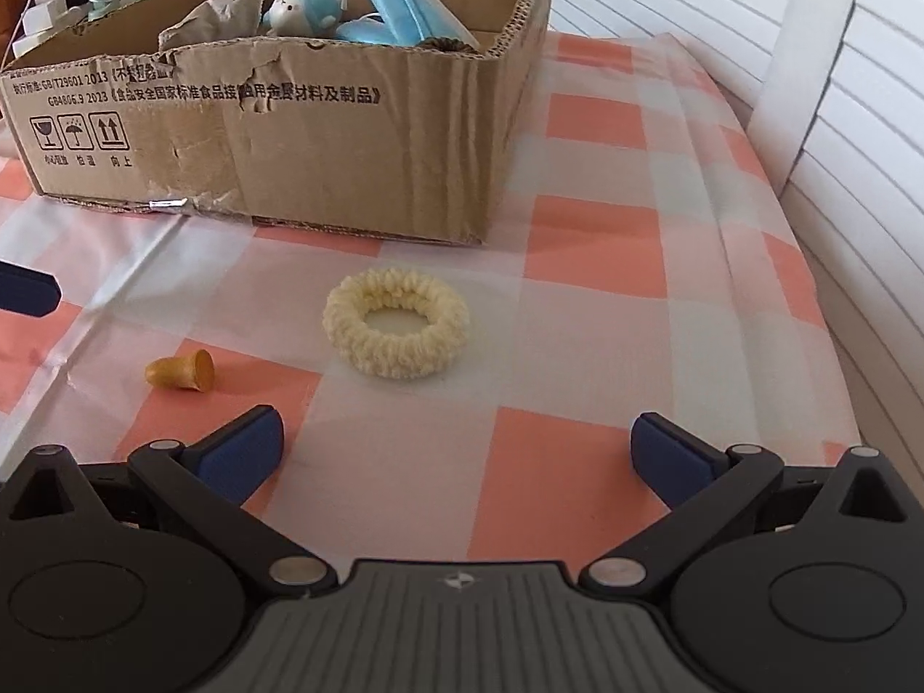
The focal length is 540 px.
Say how far the small blue-hooded toy @ 305,9 is from the cardboard box @ 265,130. (in inches) A rough figure will do.
7

What does the cream scrunchie measure across in inches? A rough figure will do.
2

depth check: the small blue-hooded toy vs the cream scrunchie, which is farther
small blue-hooded toy

